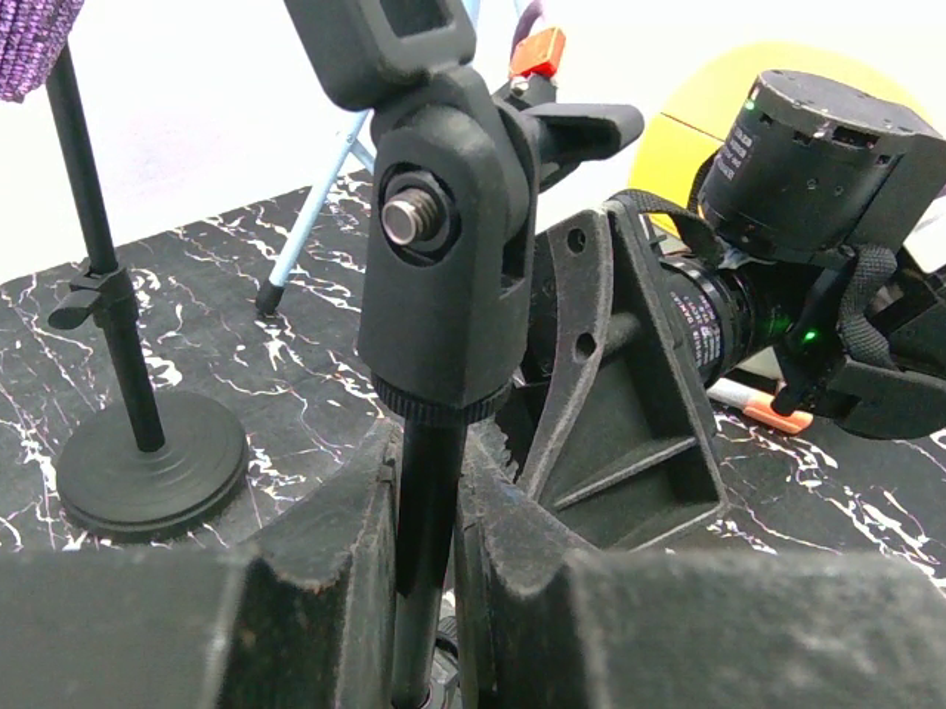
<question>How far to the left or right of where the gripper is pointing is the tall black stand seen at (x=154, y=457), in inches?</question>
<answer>6.6 in left.</answer>
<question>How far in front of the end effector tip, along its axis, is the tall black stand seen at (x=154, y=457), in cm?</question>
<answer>11.9 cm more.</answer>
